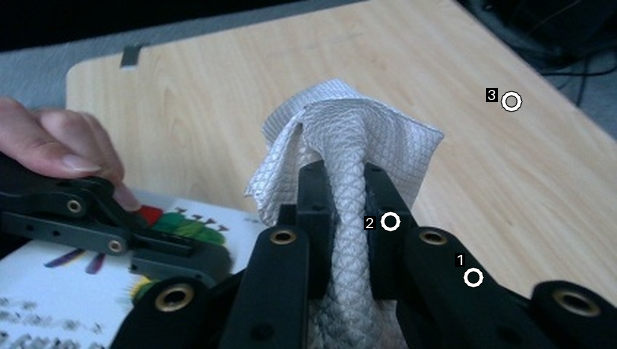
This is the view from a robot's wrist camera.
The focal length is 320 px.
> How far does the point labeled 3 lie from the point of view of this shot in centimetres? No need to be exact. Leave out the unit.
41
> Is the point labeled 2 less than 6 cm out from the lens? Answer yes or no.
No.
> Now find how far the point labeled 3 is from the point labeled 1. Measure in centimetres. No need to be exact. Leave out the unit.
43
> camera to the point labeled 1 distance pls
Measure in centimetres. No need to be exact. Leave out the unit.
6
